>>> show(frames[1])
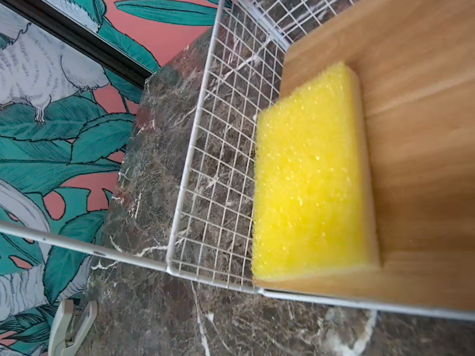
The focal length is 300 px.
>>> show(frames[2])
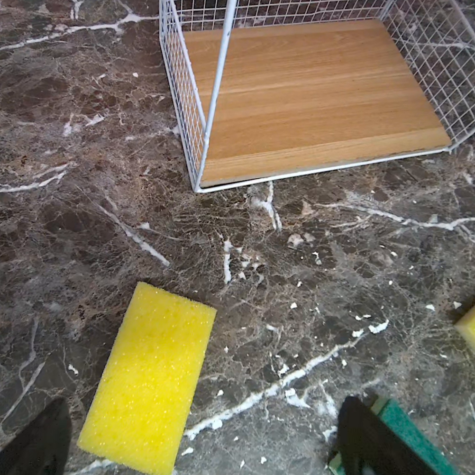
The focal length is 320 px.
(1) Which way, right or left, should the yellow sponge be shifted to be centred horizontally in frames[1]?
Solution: Left.
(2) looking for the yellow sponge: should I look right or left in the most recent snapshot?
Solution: Left.
